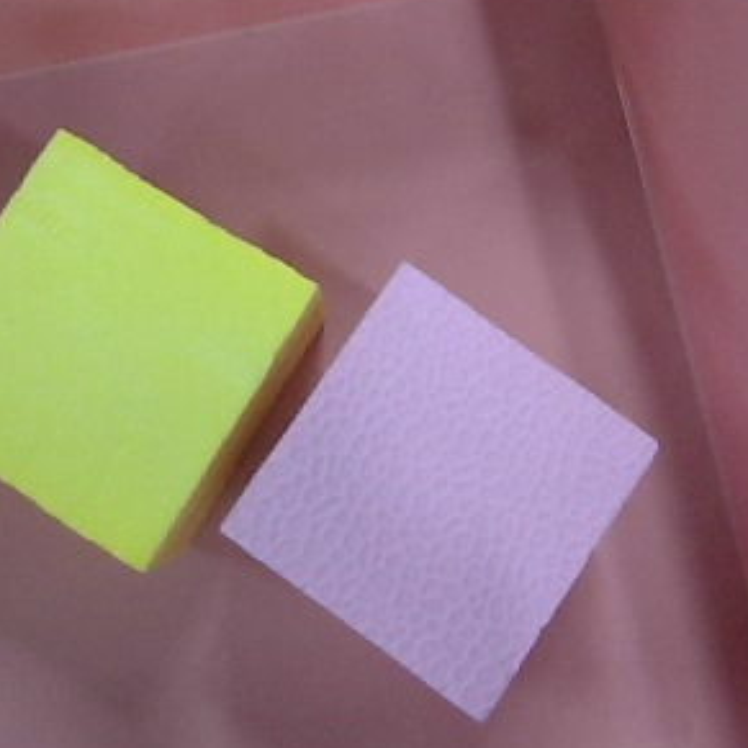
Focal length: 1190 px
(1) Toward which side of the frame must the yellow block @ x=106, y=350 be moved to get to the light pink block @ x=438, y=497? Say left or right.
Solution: right
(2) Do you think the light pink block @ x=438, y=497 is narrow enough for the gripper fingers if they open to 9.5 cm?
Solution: yes
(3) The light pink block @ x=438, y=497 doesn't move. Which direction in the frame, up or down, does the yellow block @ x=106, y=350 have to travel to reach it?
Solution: down
